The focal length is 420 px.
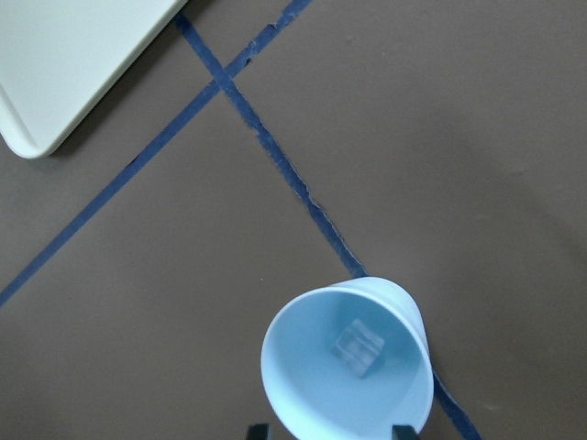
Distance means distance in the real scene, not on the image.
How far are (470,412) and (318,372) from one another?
9.3 cm

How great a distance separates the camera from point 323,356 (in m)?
0.242

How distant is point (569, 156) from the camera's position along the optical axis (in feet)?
0.727

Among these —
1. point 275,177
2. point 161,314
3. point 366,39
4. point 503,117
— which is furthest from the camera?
point 161,314

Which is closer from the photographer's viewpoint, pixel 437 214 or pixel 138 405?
pixel 437 214

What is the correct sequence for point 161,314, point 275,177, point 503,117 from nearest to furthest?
point 503,117
point 275,177
point 161,314

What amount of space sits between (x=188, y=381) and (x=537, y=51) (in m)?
0.306

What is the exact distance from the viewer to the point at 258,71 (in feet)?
0.921

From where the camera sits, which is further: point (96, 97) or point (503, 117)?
point (96, 97)

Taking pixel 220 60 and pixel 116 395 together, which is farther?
pixel 116 395

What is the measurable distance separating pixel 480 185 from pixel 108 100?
0.271 m

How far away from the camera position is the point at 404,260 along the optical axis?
0.253m

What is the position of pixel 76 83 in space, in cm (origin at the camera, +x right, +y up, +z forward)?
(-17.1, 10.6, 33.1)

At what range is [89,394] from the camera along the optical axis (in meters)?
0.346

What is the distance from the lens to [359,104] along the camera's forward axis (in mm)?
259

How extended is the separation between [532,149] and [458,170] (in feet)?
0.126

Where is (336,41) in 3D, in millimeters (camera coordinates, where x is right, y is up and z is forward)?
(26, 109, 262)

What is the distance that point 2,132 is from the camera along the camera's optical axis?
35.4cm

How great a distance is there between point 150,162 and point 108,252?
0.080 metres

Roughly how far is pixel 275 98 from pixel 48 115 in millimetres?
199

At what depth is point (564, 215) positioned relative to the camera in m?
0.223

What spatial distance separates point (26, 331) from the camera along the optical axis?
1.205ft

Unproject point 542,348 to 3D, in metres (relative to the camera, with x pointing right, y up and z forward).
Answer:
(0.135, -0.071, 0.230)
